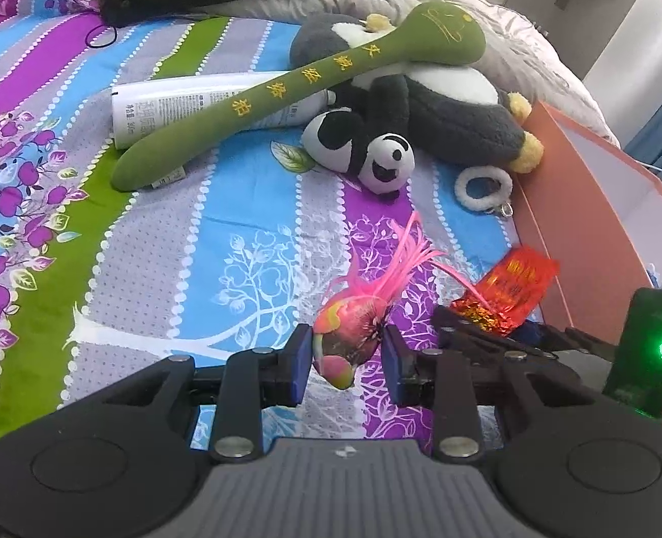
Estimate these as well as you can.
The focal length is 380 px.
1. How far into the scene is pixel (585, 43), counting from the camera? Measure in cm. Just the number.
141.8
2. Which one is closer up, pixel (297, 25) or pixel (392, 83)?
pixel (392, 83)
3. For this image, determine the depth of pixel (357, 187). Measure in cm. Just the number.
35.1
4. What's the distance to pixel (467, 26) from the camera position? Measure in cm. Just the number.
36.3
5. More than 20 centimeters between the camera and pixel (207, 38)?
yes
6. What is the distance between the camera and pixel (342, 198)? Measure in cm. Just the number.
33.6
